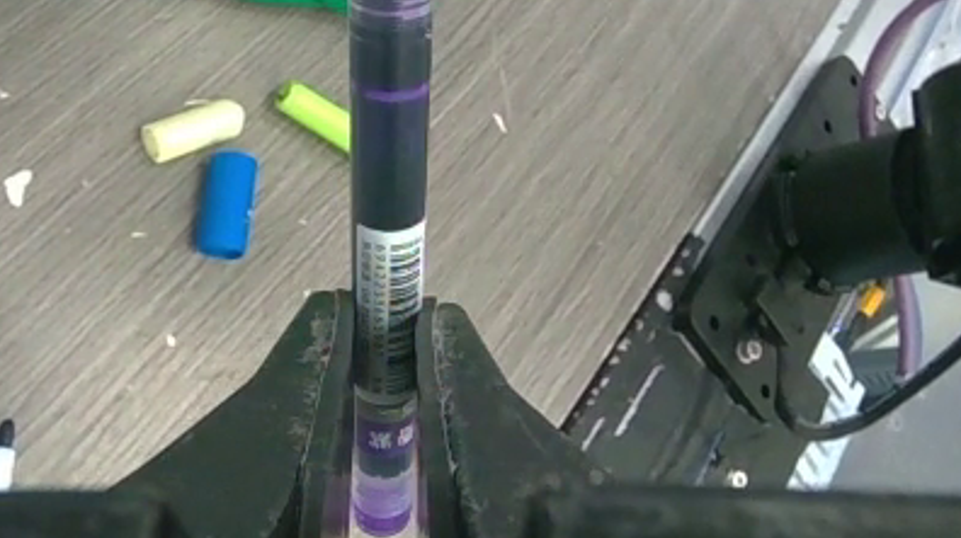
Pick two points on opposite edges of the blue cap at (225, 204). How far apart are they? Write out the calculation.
Actual size ≈ 3.3 cm
Edges: (219, 256), (232, 151)
Size in pixels = √((232 - 219)² + (256 - 151)²) = 106 px
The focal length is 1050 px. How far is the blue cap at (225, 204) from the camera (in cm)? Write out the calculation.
Depth = focal length · actual size / size in pixels = 1050 · 3.3 / 106 = 32.7 cm
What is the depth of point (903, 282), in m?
0.527
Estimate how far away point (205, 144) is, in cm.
32.8
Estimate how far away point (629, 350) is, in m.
0.417
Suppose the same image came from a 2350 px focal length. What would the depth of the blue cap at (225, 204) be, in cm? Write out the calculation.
Depth = focal length · actual size / size in pixels = 2350 · 3.3 / 106 = 73.2 cm
